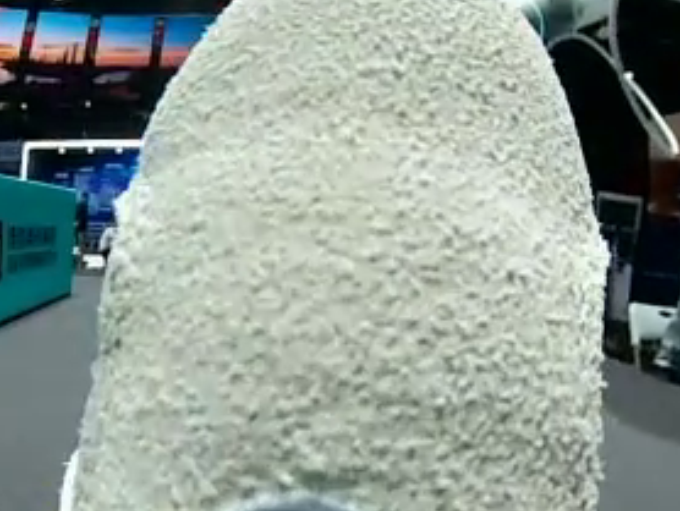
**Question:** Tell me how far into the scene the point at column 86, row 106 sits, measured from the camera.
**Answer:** 186.1 inches

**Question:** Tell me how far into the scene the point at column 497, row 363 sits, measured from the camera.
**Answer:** 1.9 inches

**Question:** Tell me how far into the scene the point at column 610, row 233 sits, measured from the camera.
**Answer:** 88.9 inches

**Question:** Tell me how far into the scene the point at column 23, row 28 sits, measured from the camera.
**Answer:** 171.8 inches

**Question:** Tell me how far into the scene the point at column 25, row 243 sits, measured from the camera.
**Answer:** 18.2 inches

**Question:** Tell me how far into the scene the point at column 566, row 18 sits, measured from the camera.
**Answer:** 25.9 inches

